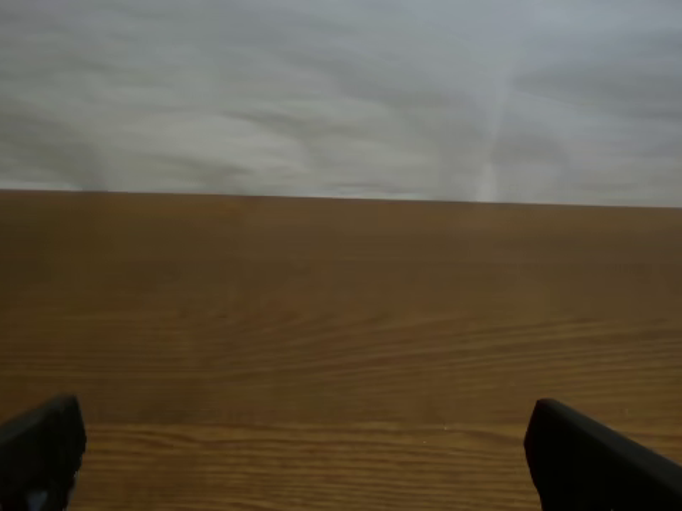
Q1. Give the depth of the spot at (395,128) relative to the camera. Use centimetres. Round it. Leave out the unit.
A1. 61

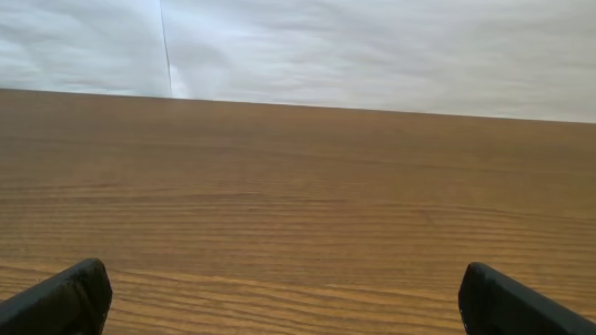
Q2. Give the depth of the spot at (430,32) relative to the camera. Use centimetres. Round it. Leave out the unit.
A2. 57

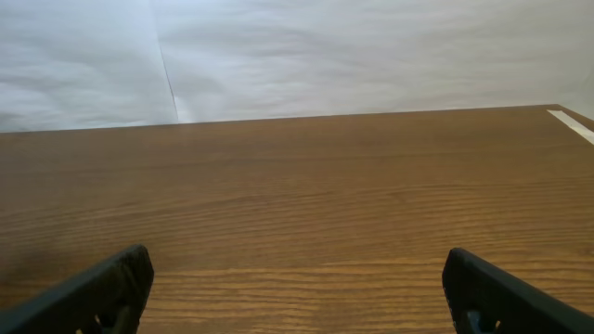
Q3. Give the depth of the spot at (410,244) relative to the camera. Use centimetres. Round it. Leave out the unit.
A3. 34

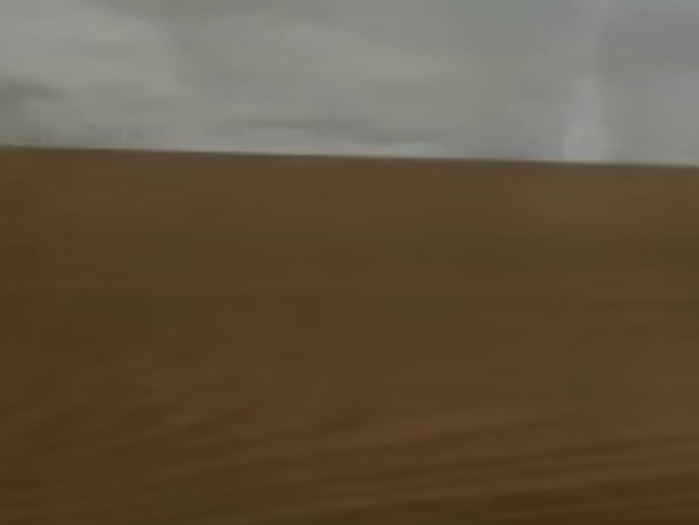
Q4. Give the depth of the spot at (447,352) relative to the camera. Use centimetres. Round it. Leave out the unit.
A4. 47

